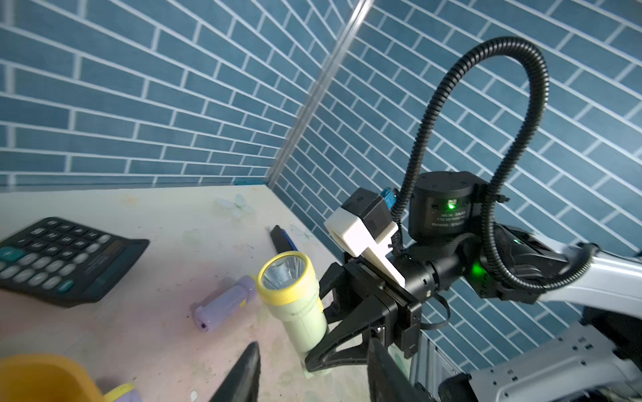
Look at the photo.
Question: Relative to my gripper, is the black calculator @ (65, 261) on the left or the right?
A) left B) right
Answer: A)

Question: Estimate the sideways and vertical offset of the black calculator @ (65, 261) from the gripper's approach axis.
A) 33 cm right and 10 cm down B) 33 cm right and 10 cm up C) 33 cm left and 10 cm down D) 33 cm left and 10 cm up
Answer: C)

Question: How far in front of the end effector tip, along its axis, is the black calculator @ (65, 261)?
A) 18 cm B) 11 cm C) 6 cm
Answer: A)

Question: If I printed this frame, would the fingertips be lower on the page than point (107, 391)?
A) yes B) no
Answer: B)

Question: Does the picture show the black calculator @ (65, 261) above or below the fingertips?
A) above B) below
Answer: A)

